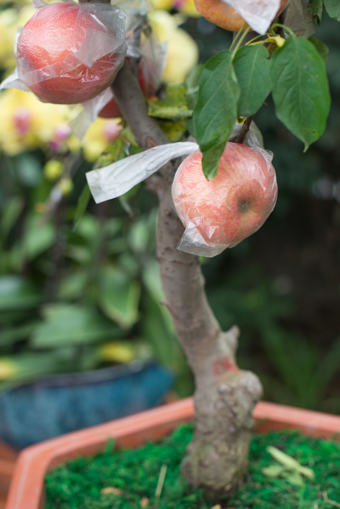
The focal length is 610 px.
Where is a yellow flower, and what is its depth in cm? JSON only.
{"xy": [175, 47], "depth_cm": 81.2}
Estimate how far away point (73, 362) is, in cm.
107.3
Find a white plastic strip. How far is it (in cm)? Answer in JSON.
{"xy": [133, 170], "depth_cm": 48.1}
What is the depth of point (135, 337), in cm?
113.9
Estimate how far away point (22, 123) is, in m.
0.91
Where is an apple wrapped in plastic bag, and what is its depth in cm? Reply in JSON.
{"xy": [199, 195], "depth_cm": 42.6}
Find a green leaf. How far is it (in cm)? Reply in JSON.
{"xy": [215, 109], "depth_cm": 38.9}
